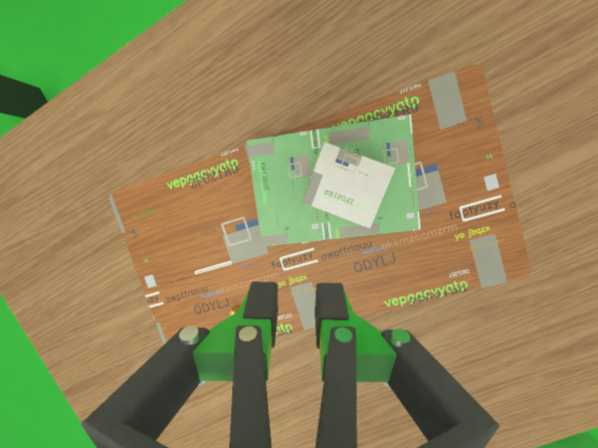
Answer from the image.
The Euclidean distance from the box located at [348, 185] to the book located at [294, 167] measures 7.3 cm.
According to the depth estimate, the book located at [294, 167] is 30.4 cm from the camera.
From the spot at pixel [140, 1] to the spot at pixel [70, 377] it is 140.7 cm.
